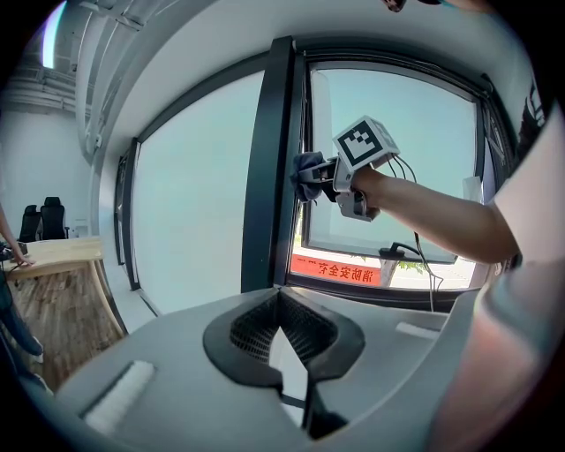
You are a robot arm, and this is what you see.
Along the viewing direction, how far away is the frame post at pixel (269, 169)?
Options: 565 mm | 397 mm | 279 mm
279 mm

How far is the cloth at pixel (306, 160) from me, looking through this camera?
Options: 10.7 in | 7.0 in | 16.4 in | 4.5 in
10.7 in

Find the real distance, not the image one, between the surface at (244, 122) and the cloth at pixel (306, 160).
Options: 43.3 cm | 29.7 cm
43.3 cm

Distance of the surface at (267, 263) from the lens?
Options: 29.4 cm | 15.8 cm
29.4 cm

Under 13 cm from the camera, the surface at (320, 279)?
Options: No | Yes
No

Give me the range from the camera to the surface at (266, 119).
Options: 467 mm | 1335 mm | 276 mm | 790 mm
276 mm

